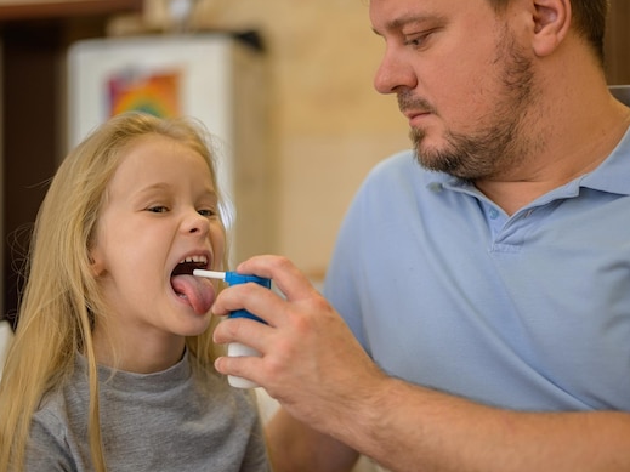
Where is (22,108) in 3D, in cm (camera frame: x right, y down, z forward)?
(-149, -65, 450)

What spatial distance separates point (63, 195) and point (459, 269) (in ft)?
1.87

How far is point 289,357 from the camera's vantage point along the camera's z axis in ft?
3.17

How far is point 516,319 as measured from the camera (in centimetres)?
118

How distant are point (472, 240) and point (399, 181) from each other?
20 centimetres

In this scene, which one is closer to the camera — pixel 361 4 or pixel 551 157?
pixel 551 157

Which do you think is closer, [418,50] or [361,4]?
[418,50]

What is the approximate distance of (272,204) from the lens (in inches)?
166

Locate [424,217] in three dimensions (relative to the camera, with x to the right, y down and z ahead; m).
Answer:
(0.17, -0.03, 1.34)

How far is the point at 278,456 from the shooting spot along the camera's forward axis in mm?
1383

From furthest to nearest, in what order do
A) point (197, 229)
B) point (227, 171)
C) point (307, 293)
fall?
1. point (227, 171)
2. point (197, 229)
3. point (307, 293)

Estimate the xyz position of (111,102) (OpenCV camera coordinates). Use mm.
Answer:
(-923, -605, 4002)

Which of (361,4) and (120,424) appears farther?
(361,4)

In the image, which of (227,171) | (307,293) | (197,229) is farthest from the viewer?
(227,171)

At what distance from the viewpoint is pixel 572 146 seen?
4.12 ft

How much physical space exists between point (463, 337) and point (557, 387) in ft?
0.47

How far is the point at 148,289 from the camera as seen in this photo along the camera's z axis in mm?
1177

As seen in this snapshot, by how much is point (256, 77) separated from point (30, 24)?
1.25 metres

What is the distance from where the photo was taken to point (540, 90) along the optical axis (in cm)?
126

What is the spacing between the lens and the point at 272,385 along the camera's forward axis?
3.19 feet

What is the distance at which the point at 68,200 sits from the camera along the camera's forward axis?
122 cm

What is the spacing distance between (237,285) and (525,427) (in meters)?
0.36

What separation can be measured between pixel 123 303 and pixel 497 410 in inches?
20.9
